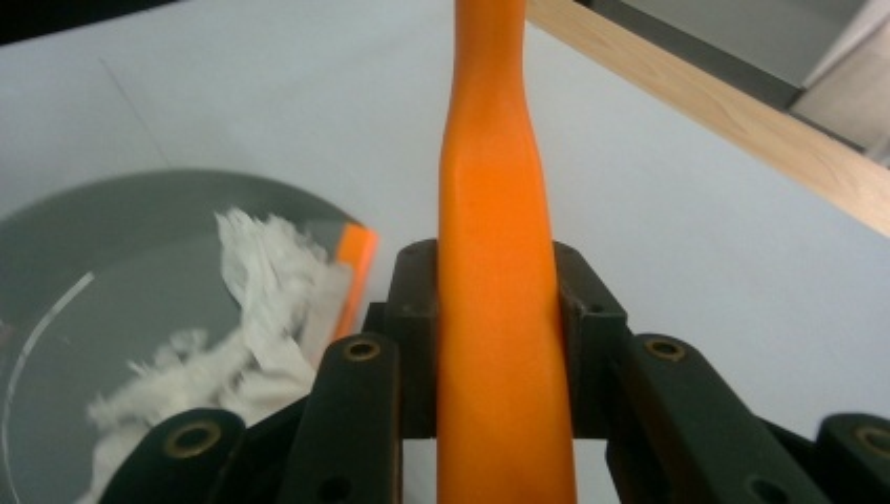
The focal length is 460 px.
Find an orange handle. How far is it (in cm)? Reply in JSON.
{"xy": [504, 421], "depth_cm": 7.3}
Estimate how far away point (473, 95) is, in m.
0.112
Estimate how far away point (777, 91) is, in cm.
145.1
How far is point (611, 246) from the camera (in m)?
0.246
